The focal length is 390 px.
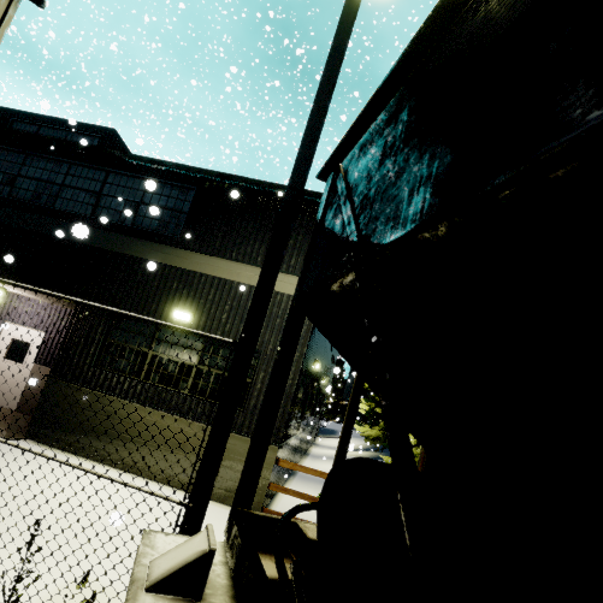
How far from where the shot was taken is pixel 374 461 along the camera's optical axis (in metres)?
2.13

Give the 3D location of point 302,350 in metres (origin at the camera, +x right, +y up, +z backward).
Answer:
(0.03, -1.18, -8.99)

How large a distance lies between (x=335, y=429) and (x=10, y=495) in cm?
3218

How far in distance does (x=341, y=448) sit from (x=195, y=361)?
707 cm

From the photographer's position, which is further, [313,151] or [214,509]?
[214,509]

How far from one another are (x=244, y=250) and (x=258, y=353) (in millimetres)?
2613

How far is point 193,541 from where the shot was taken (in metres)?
1.99

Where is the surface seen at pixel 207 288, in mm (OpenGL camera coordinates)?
(-2342, 306, -9647)

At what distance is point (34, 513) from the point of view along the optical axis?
18.0ft

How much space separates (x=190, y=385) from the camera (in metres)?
9.15

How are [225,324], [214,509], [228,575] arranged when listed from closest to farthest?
[228,575] → [214,509] → [225,324]

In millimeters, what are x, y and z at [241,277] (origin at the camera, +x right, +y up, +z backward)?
(-1498, 573, -9639)

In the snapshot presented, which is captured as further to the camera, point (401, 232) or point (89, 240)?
point (89, 240)

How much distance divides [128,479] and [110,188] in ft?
25.1

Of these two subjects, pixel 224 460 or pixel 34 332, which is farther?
pixel 34 332

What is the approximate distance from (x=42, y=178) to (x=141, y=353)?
6022mm

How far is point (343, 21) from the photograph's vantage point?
5.50m

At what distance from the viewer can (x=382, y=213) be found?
1.81 metres

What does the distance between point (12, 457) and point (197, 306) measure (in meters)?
4.89

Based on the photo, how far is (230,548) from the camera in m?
2.30

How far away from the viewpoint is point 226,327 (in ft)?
30.5

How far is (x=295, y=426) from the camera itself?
11.0 metres

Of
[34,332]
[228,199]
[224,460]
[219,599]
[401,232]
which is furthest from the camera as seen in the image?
[34,332]
